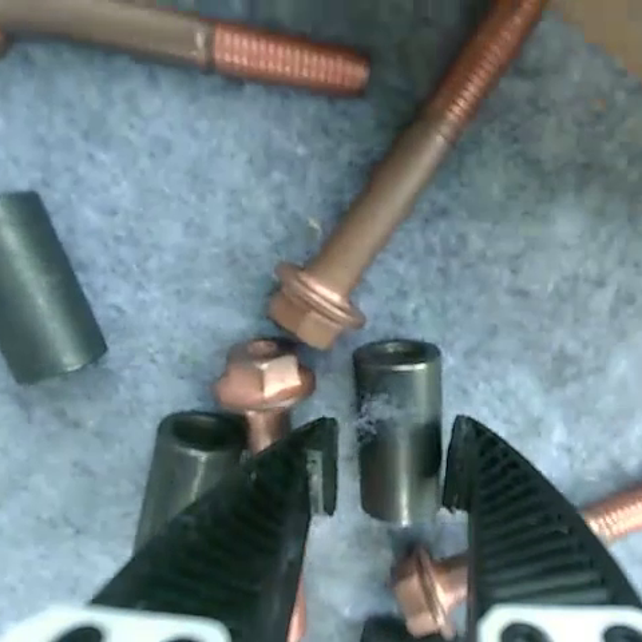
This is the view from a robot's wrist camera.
The upright-lying dark sleeve located at (x=397, y=430) — real length?
=> about 3.8 centimetres
Would a 3 centimetres slot accommodate the upright-lying dark sleeve located at (x=397, y=430) widthwise? Answer yes or no.
=> yes
How far is the long bolt located at (x=397, y=186) from where the picture was taken?
=> about 11.2 centimetres
